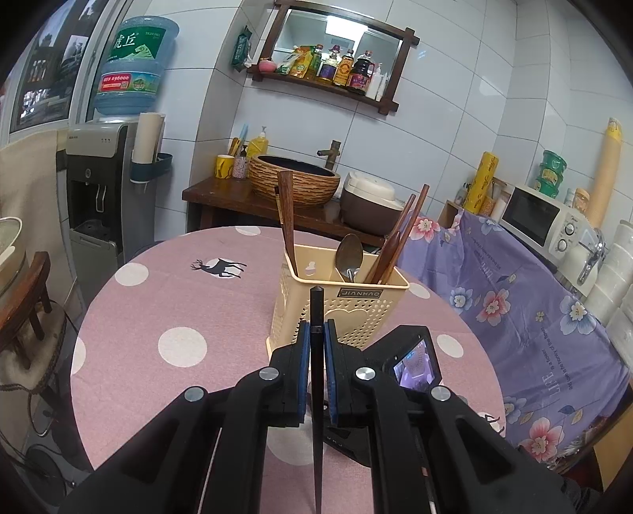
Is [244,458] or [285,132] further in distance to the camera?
[285,132]

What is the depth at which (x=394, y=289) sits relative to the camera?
0.855 feet

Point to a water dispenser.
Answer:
[99,190]

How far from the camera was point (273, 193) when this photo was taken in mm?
856

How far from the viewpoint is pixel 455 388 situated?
334 millimetres

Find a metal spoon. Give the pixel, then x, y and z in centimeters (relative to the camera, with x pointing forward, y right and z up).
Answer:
(350, 253), at (29.2, 4.1, 1.4)

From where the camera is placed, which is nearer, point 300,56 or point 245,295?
point 245,295

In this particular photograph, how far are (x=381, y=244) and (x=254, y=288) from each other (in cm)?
60.3

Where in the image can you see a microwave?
[542, 222]

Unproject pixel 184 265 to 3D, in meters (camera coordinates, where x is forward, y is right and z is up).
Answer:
(0.424, -0.258, 0.000)

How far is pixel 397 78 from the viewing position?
914 mm

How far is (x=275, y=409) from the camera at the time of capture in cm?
6.6

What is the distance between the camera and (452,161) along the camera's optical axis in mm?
1157

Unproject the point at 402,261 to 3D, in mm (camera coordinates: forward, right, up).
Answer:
(880, 324, 13)

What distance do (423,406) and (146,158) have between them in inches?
33.70

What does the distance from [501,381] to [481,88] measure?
1532mm

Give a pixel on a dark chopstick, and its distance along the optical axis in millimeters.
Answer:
[317,308], 121 millimeters

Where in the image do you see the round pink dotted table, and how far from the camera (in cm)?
[158,301], 32.5 cm

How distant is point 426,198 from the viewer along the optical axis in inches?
50.28

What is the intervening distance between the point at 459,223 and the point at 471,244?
0.147 metres

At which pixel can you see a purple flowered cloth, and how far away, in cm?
[514,301], 65.7 cm

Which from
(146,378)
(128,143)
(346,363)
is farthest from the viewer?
(128,143)

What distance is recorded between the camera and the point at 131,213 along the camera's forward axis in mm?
683
